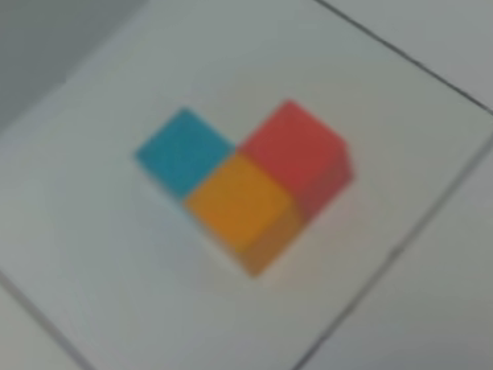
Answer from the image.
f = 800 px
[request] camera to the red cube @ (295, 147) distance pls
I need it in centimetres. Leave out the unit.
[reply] 41.5
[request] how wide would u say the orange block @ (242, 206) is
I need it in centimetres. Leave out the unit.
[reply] 5.5
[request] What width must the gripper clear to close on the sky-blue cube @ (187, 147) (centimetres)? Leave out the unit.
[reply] 4.0
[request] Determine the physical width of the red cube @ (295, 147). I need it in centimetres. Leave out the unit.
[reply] 5.4
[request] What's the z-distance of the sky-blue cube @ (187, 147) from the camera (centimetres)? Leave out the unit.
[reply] 43.1
